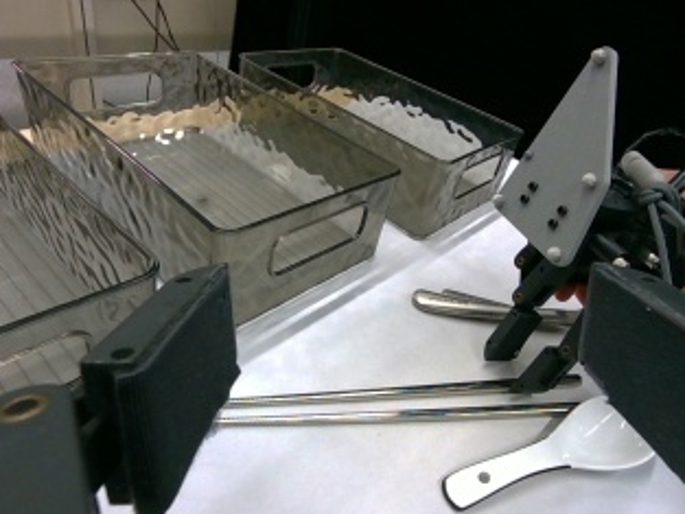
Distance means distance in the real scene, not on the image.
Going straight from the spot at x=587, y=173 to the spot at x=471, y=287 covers 17.8 cm.
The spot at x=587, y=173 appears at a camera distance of 20.3 cm.
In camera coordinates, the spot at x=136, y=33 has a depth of 100.0 cm.
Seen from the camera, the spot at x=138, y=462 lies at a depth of 6.8 cm.
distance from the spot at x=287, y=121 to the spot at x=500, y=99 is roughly 72.5 cm
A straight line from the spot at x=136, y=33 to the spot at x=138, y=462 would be 112.5 cm long.
